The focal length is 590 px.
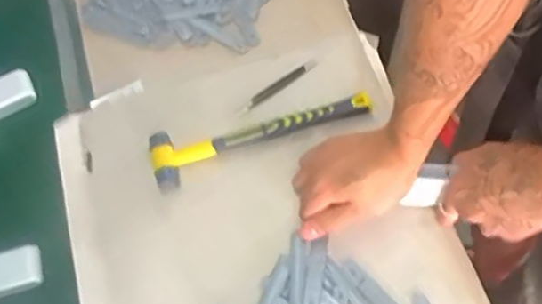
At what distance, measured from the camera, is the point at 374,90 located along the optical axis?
2.229 feet

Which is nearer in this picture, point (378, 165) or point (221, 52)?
point (378, 165)

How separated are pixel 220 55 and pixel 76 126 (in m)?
0.186

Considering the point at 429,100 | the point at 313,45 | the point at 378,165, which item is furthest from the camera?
the point at 313,45

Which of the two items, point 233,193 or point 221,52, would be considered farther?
point 221,52

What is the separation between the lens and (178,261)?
60.6 centimetres

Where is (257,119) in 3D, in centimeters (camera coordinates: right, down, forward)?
(-1.5, -3.7, 67.1)

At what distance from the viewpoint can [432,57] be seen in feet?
1.457

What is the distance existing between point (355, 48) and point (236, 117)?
0.535ft

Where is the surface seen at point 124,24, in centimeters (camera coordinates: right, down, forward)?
(-17.9, -15.6, 71.7)

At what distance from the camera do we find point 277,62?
2.274 feet

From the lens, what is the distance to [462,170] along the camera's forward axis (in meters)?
0.557

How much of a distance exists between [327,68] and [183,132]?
183 millimetres

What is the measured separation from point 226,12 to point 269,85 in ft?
0.375

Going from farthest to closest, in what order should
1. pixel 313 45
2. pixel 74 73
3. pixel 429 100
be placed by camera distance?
pixel 74 73
pixel 313 45
pixel 429 100

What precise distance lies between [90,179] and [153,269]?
0.133 m

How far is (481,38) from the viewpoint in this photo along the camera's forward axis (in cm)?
42.3

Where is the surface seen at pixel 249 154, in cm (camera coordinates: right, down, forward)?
(-2.3, 0.2, 63.8)

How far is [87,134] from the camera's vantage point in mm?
673

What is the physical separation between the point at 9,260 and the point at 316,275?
0.321 meters

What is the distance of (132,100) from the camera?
676mm

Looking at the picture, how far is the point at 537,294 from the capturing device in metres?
0.676

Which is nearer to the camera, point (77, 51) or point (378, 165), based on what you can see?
point (378, 165)
